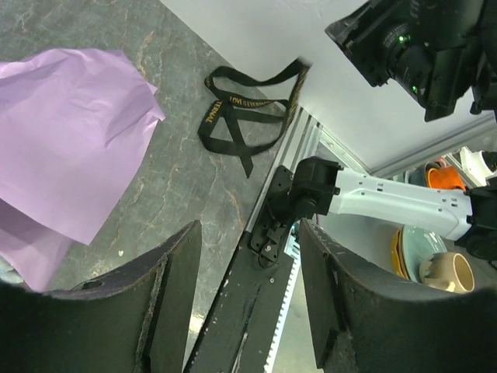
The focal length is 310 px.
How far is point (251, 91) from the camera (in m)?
0.676
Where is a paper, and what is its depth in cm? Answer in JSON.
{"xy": [80, 113], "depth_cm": 35.8}
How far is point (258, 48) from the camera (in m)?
0.675
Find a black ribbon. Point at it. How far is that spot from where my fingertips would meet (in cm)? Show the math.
Where the fingertips would meet: pixel (249, 225), depth ≈ 14.9 cm
Black ribbon: pixel (221, 108), depth ≈ 59.7 cm
Forward = object depth - fingertip depth = 59.7 - 14.9 = 44.8 cm
Right of the fingertips ≈ -6.0 cm
Down from the fingertips ≈ -17.4 cm
Straight-line distance = √(forward² + right² + down²) = √(44.8² + (-6.0)² + (-17.4)²) = 48.4 cm
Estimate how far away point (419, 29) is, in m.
0.271
